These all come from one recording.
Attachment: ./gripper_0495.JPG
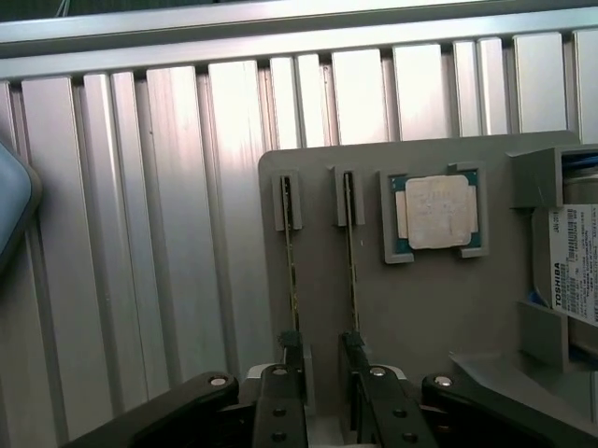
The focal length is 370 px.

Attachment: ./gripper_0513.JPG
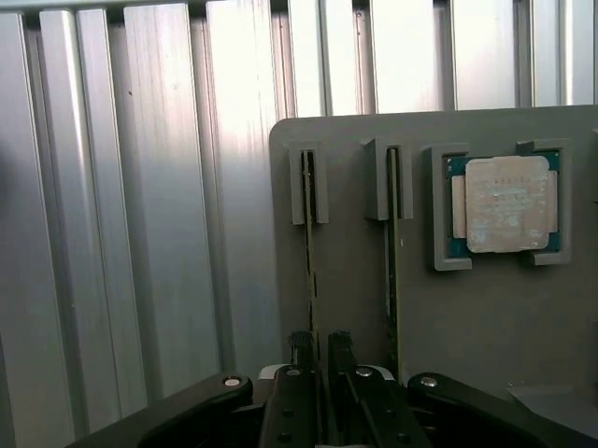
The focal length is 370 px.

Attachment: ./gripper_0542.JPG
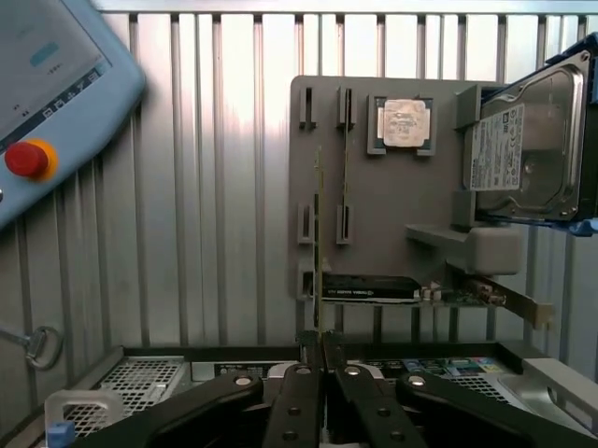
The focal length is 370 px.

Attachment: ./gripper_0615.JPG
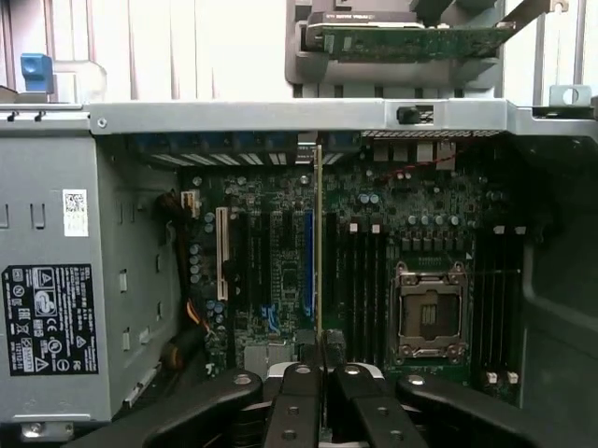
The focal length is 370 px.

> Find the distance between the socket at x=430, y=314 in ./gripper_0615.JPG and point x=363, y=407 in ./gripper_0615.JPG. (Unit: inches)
11.7
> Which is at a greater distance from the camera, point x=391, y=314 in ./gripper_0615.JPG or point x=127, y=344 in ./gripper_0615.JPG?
point x=391, y=314 in ./gripper_0615.JPG
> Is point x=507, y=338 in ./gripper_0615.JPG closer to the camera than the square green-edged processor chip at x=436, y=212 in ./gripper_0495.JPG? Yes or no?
no
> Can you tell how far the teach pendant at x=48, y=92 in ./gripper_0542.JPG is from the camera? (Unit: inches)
12.8
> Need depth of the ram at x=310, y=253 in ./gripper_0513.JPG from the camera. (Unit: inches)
6.1
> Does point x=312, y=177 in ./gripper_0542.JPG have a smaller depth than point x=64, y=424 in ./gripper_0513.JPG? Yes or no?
no
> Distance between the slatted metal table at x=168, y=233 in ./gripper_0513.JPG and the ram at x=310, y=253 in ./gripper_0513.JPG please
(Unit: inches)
3.0
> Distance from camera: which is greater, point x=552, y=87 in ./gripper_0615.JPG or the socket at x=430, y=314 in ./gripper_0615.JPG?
socket at x=430, y=314 in ./gripper_0615.JPG
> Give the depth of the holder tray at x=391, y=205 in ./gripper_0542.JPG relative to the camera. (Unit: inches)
14.3
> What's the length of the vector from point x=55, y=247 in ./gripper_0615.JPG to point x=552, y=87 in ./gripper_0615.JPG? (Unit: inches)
11.8
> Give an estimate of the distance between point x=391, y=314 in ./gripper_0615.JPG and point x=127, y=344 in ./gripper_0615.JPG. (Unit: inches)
9.2
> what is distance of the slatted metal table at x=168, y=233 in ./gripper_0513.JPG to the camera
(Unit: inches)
7.3
